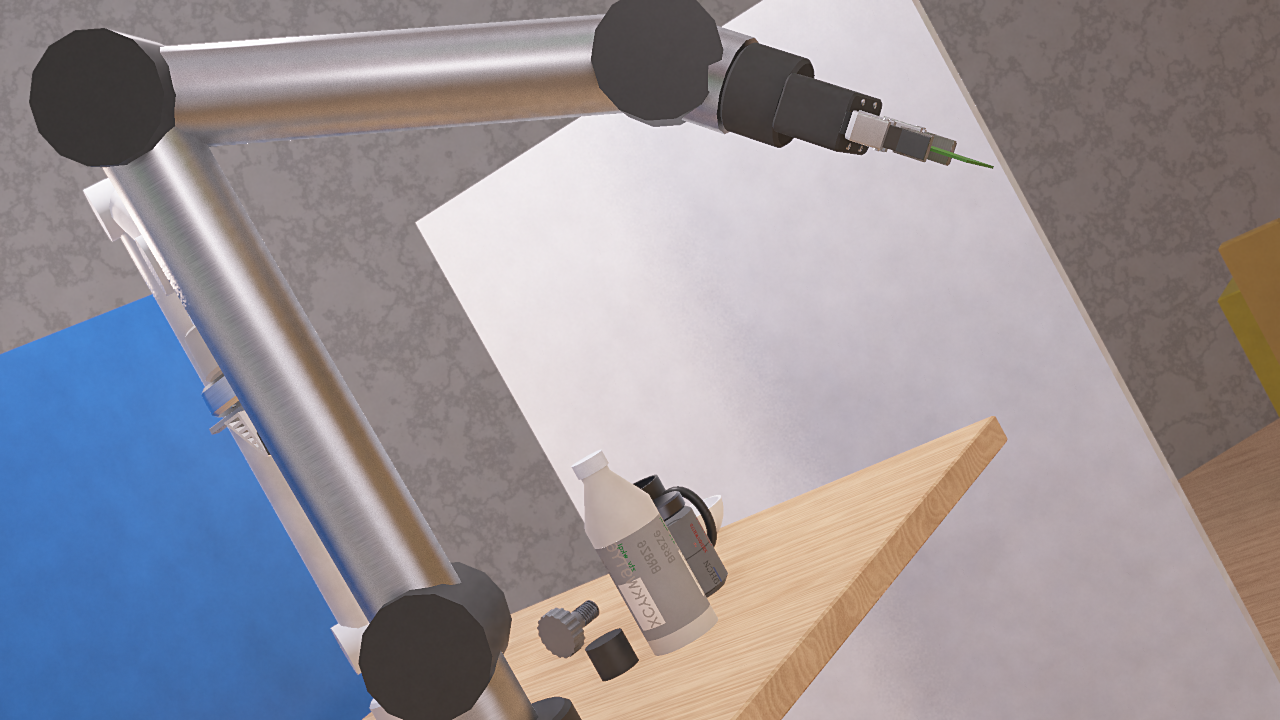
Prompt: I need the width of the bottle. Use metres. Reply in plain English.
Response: Something like 0.06 meters.

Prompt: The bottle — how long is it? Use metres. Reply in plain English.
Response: Maybe 0.18 meters.

